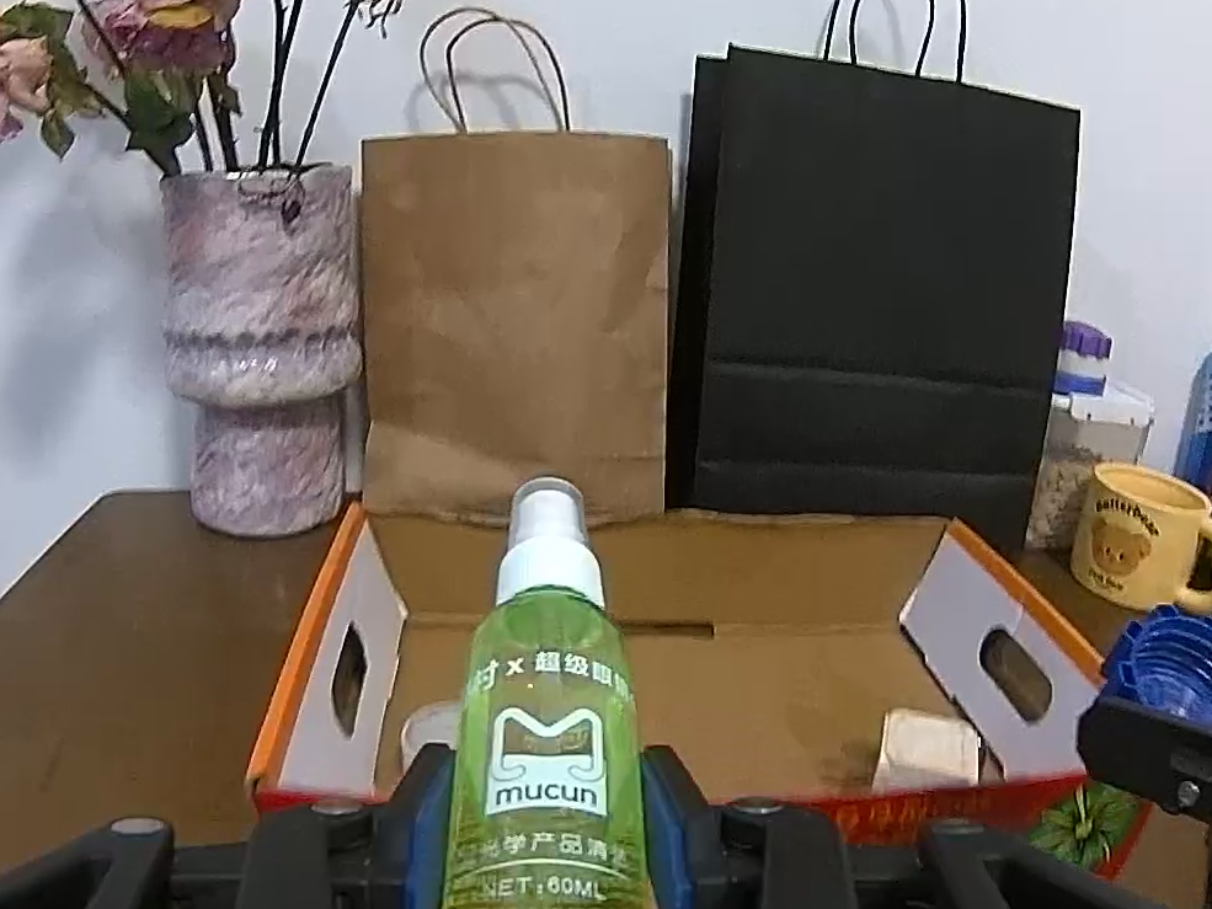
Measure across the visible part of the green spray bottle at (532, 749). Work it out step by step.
Physical span: about 2.8 cm
Opposite edges: (458, 749), (637, 749)
Span in the image = 637 - 458 = 179 px
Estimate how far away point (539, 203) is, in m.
0.562
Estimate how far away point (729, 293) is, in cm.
53.7
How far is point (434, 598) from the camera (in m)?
0.483
